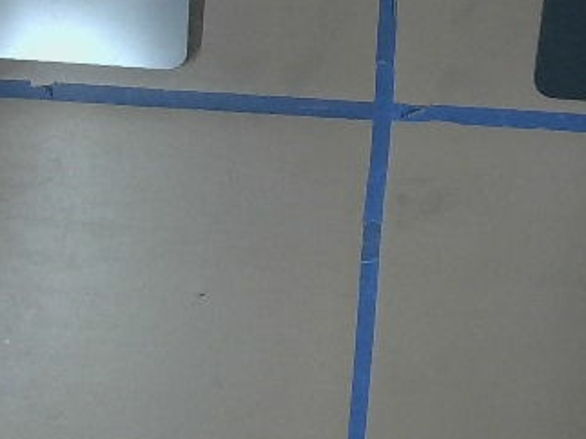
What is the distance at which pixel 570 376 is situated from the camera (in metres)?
0.489

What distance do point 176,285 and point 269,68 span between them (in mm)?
134

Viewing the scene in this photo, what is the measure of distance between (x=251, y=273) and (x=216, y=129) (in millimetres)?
84

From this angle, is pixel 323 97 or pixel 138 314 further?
pixel 138 314

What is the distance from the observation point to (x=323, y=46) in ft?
1.472

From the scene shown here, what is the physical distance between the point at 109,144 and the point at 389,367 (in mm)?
202

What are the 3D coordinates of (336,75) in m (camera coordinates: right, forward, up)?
(0.024, 0.452, 0.078)

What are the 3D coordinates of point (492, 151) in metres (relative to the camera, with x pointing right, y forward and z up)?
(0.110, 0.459, 0.037)

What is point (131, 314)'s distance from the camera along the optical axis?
48.9 cm

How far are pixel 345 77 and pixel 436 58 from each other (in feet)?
0.163

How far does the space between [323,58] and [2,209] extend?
0.197 meters

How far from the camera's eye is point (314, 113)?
0.457 m

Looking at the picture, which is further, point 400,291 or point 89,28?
point 400,291

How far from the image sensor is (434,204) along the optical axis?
46.7 centimetres

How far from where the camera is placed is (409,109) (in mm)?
455

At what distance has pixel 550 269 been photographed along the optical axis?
474 millimetres

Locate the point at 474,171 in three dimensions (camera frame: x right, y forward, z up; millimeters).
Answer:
(100, 462, 27)

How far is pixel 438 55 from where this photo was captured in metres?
0.448

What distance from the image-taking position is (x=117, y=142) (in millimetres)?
465

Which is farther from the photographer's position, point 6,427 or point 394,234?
point 6,427

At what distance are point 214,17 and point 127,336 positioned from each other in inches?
7.40
